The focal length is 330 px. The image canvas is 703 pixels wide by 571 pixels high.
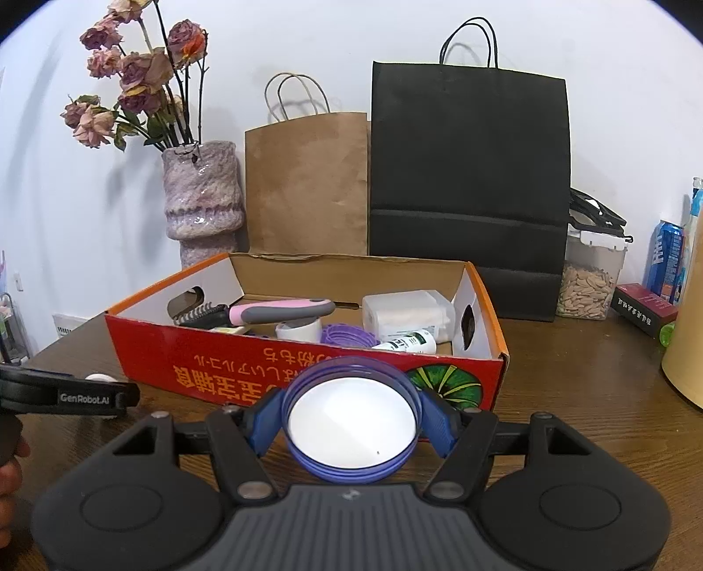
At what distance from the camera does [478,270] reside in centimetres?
38.7

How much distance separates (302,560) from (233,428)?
51 mm

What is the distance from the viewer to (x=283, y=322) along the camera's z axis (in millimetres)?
326

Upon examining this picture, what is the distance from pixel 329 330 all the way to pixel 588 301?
1.192 feet

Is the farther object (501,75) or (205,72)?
(205,72)

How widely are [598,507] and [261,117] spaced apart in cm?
61.2

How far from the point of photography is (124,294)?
706mm

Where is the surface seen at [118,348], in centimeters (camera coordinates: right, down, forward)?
(-22.4, 3.1, 25.4)

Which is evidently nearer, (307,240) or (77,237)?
(307,240)

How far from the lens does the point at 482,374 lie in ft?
0.580

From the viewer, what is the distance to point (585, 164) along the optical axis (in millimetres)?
388

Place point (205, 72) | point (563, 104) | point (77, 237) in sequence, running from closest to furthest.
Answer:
point (563, 104)
point (205, 72)
point (77, 237)

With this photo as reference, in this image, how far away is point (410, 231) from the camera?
1.284 ft

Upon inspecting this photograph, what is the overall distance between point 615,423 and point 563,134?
1.084 feet

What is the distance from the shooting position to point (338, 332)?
30.9 centimetres

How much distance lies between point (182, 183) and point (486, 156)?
424mm

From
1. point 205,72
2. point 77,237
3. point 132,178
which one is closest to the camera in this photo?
point 205,72

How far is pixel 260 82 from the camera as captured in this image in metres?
0.445

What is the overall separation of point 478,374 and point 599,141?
1.640ft

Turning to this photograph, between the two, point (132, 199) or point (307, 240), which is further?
point (132, 199)

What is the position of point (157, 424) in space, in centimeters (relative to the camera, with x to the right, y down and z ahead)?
(-5.5, 3.0, 7.6)

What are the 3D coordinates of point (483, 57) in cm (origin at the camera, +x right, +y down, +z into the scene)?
(20.6, -40.8, 36.0)

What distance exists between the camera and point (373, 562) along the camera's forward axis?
0.125 feet
